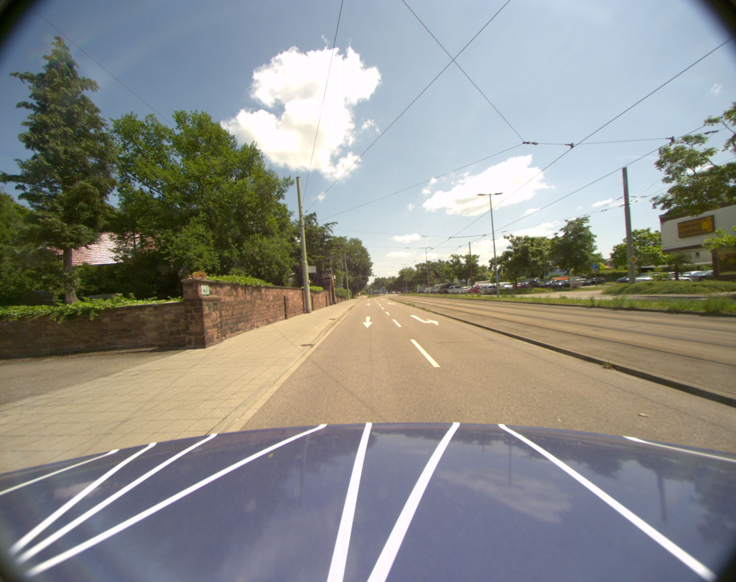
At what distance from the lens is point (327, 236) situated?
109ft

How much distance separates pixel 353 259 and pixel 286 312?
55.6m

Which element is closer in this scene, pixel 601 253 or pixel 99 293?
pixel 99 293

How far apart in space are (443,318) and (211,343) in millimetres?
10977

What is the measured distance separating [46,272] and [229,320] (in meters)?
6.12

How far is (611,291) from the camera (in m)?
22.5

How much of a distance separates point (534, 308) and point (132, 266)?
30873 millimetres

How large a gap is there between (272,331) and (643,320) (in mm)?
14078

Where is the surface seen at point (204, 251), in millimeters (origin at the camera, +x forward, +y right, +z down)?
(18722, -11945, -3069)

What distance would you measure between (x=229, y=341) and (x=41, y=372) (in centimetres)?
429

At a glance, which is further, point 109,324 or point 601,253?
point 601,253

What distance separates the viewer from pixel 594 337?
7016 millimetres

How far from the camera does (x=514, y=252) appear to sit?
3623 cm

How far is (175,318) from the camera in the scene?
799cm

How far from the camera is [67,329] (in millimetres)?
8071

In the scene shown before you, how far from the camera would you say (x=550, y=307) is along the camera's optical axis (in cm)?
1491

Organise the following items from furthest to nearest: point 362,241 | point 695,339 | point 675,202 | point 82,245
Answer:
point 362,241, point 675,202, point 82,245, point 695,339

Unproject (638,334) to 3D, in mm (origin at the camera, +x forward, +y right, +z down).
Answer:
(7118, 7397, 1117)

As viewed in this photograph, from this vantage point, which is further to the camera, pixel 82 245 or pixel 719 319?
pixel 82 245

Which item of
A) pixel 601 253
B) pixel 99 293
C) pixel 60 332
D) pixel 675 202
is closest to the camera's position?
pixel 60 332

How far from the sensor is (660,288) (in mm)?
18745

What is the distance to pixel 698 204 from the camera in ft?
51.9

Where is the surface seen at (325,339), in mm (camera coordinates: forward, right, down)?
(9519, -1629, 1658)
